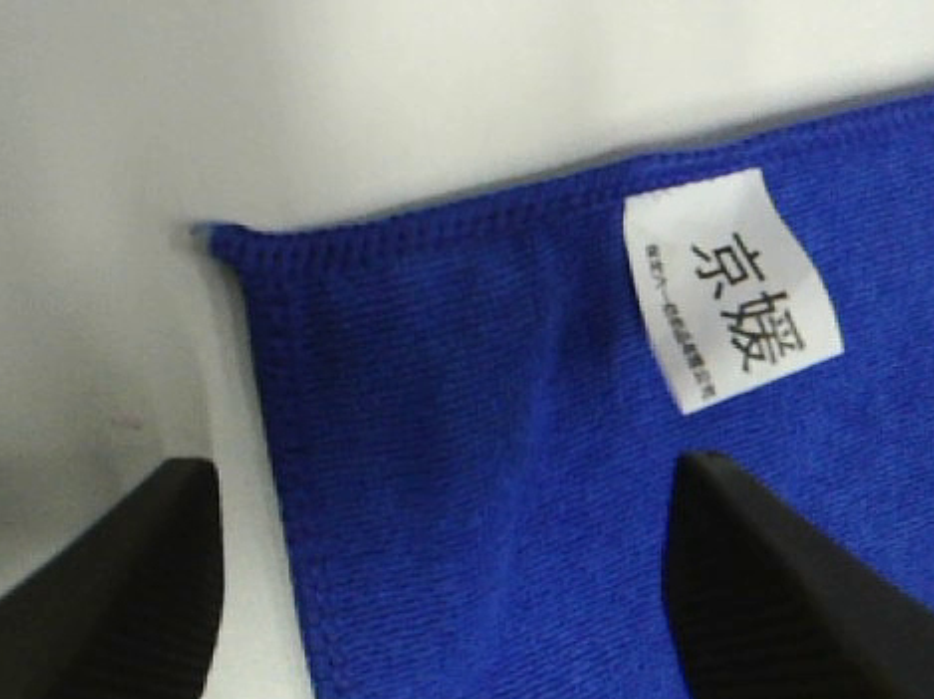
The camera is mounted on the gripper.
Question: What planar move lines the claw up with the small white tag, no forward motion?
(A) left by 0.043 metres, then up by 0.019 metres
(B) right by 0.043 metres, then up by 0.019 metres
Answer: B

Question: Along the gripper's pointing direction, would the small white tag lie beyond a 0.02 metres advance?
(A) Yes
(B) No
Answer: A

